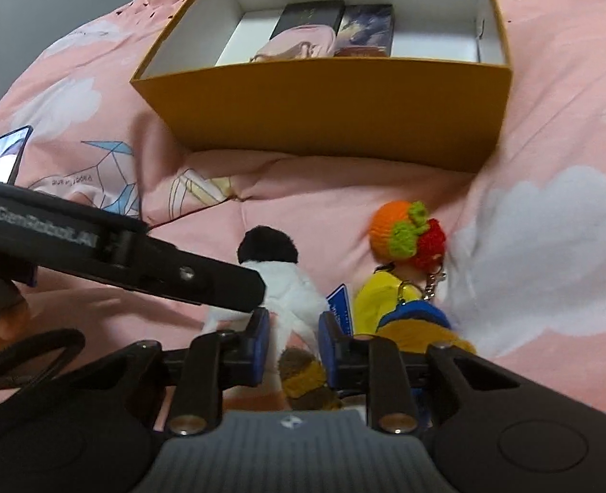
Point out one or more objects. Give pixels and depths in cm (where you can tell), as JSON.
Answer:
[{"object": "pink pouch", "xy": [295, 48], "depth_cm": 28.9}, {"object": "lit phone screen", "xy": [7, 151], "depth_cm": 27.4}, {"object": "doll", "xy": [384, 300], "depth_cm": 23.7}, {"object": "plush", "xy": [285, 291]}, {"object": "orange box", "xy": [324, 108], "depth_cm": 24.9}]

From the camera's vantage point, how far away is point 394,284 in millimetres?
238

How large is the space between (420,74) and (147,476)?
0.224 m

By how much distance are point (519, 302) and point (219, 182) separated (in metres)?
0.262

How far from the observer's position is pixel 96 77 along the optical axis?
12.05 inches

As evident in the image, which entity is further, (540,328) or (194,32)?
(194,32)

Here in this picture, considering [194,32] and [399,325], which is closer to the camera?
[399,325]

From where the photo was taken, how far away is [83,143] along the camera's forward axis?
0.928 feet

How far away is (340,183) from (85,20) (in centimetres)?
152.1

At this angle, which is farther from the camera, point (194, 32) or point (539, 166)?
point (194, 32)

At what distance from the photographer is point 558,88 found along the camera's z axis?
0.629ft

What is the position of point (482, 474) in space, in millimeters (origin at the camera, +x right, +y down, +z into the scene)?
(27, 35, 42)

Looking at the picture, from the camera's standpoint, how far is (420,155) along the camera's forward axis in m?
0.268

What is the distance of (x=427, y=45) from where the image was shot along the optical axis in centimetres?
32.8

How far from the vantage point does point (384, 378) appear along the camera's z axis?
0.249ft

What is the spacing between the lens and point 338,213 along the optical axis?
0.893ft

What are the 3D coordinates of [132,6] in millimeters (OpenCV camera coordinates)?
(-350, -494, 560)

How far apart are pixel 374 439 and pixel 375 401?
0.55 inches
